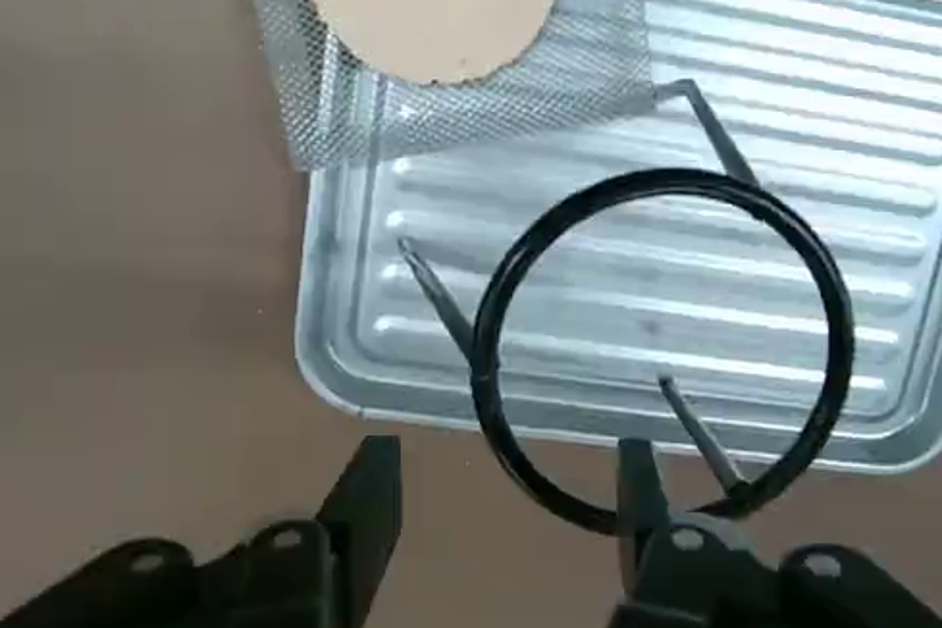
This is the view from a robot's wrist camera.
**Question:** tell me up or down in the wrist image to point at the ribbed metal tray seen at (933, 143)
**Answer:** Up, toward the ribbed metal tray seen at (933, 143).

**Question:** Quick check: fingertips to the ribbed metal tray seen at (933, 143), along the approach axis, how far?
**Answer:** About 139 mm, forward only.

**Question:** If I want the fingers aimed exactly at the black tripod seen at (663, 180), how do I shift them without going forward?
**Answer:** Move 31 mm to the right and 61 mm up.

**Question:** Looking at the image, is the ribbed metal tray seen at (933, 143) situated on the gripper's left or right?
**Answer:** Right, I think.

